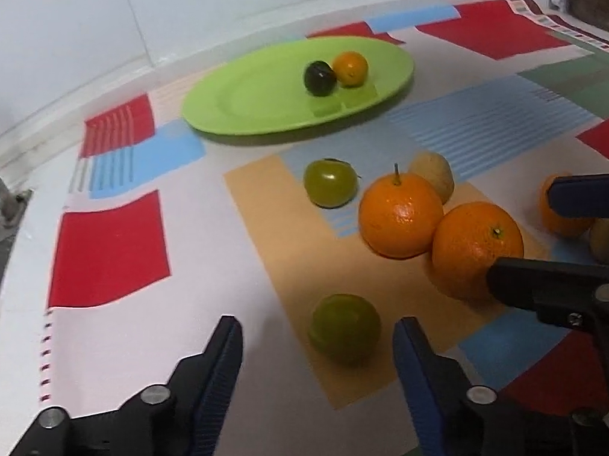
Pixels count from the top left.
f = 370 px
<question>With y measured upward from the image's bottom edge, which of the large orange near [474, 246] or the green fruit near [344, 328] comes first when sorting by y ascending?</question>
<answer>The green fruit.</answer>
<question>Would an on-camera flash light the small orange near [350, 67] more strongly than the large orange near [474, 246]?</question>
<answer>No.</answer>
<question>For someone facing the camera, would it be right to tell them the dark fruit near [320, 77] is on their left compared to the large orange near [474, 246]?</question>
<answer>No.</answer>
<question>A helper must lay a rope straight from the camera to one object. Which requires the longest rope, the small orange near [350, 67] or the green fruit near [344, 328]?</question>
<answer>The small orange.</answer>
